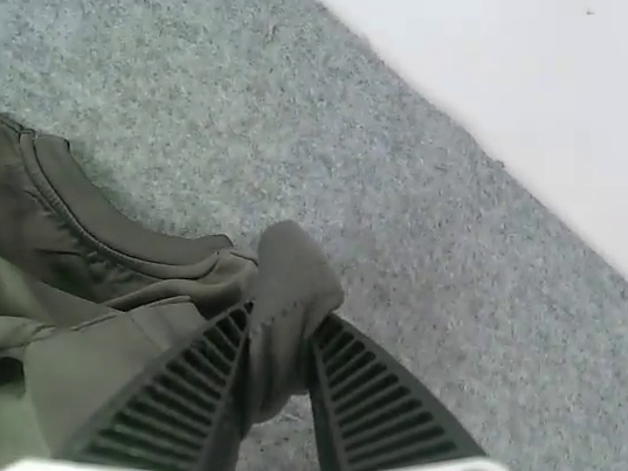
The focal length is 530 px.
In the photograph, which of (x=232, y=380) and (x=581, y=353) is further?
(x=581, y=353)

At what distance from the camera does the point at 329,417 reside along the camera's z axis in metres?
0.094

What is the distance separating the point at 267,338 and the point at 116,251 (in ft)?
0.555

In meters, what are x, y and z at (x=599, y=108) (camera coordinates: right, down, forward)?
(0.185, -0.083, 0.338)

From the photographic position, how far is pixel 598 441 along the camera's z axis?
41.3 centimetres

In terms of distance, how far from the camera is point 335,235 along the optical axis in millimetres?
346

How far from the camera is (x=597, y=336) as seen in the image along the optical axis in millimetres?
429

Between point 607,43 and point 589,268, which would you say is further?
point 589,268

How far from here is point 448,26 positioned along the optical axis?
0.341 metres

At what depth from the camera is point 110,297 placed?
10.22 inches

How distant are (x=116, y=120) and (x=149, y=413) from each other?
0.811 feet

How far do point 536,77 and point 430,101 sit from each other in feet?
0.253

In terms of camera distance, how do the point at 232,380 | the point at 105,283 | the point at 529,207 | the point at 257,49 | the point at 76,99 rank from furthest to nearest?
the point at 529,207
the point at 257,49
the point at 76,99
the point at 105,283
the point at 232,380

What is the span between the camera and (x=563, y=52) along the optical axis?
318mm

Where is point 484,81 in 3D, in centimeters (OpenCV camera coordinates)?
(11.8, -10.7, 36.1)

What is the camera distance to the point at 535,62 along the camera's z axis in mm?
333

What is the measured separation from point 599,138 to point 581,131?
12 mm
